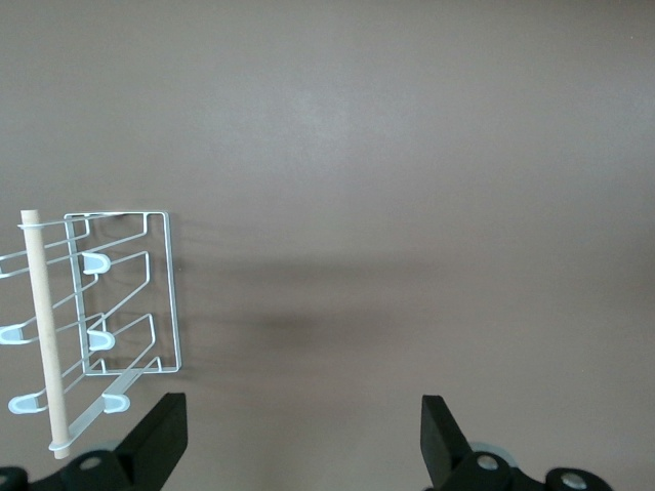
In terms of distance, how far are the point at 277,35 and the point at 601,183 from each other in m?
0.450

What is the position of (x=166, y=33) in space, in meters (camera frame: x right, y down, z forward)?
(-0.188, -0.247, 0.464)

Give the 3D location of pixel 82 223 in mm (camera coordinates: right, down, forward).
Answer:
(-308, -27, 499)

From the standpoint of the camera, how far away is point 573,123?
49.6cm

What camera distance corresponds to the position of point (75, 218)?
0.482 meters

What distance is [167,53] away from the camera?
18.41 inches

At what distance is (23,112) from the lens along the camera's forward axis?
0.474 m

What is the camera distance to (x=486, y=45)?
476mm

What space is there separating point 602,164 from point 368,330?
1.224ft

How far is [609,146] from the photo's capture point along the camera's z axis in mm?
503

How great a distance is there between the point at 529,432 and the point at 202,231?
0.548 m

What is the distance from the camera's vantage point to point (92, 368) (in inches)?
21.18

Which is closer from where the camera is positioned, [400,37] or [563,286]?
[400,37]

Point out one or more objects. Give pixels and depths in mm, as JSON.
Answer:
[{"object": "rack", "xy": [98, 318], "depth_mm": 525}]

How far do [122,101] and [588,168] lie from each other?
588 mm

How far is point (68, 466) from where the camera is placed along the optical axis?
0.103m

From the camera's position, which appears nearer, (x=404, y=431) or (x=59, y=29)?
(x=59, y=29)

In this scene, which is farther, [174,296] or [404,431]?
[404,431]
